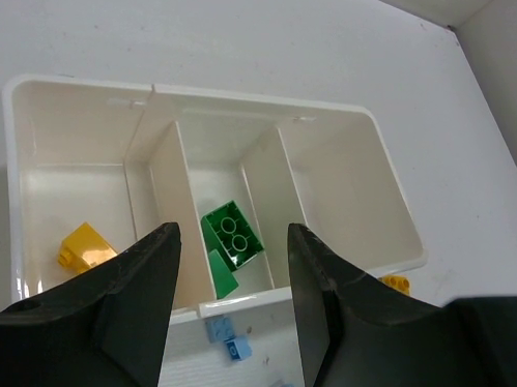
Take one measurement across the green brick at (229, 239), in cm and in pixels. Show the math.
Physical size ≈ 4.7 cm
Edges: (211, 212), (245, 262)
Size in the image = √((245 − 211)² + (262 − 212)²) = 60 px
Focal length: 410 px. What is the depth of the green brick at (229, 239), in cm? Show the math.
Depth = focal length × physical size ÷ size in the image = 410 × 4.7 ÷ 60 = 32.1 cm
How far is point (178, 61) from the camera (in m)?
0.393
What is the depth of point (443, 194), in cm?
53.0
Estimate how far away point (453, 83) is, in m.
0.684
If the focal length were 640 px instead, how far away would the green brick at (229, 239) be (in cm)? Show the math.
Depth = focal length × physical size ÷ size in the image = 640 × 4.7 ÷ 60 = 50.1 cm
